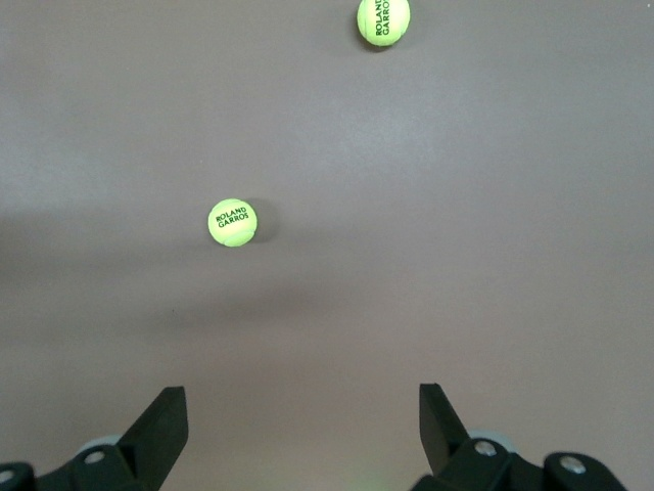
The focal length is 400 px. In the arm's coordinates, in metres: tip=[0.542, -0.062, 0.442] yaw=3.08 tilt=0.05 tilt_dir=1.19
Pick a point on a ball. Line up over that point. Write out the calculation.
Ball: pixel (232, 217)
Where the gripper would land: (323, 240)
Gap right in the image: about -0.122 m
Gap up in the image: about 0.042 m
Image right, in the arm's axes = (cos(yaw), sin(yaw)) = (cos(3.08), sin(3.08)) = (-0.998, 0.062)
Image up, in the arm's axes = (-sin(yaw), cos(yaw)) = (-0.062, -0.998)
Move = gap right * image right + gap up * image up = -0.122 * (-0.998, 0.062) + 0.042 * (-0.062, -0.998) = (0.119, -0.049) m
Goal = tip + move = (0.542, -0.062) + (0.119, -0.049) = (0.661, -0.111) m
Length of the move = sqrt(0.119^2 + (-0.049)^2) = 0.129 m
Already lined up (within 0.02 m)? 0.129 >= 0.02, so no
